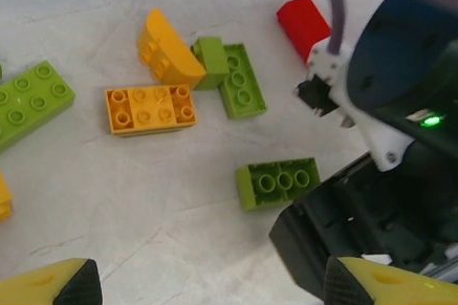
1. If the green brick at [24, 103] is handed over to where the red lego at [302, 21] sits, which way does it travel in the image, left or right?
right
2. If the gripper were lined up over the red lego at [302, 21] but meant to reach the green brick at [24, 103], which way should it shift in the image, left or right?
left
3. If a background remover erased everything farther away than the nearer of the green brick at [24, 103] and the red lego at [302, 21], would the green brick at [24, 103] survive?
yes
4. If a printer prints this photo starting from its bottom edge, which of the green brick at [24, 103] or the red lego at [302, 21] gets printed first?
the green brick
